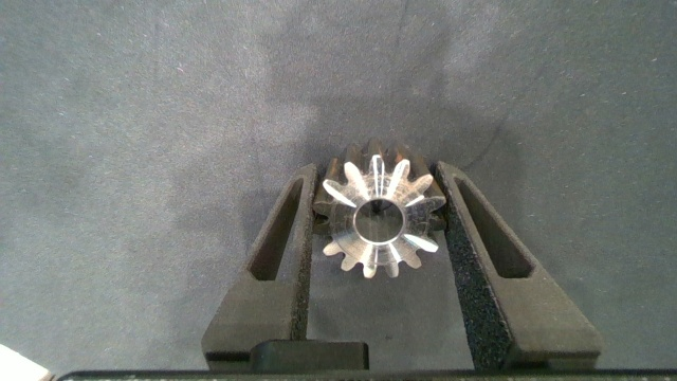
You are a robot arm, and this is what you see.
am i right that pixel x=261, y=210 is further from camera than pixel x=349, y=211
Yes
Q: distance between pixel x=215, y=78 and pixel x=329, y=51?
Roughly 0.041m
What's the z-distance of pixel x=454, y=37 from the camera?
Roughly 0.108m
Under 0.3m from the camera, pixel x=329, y=51?
Yes
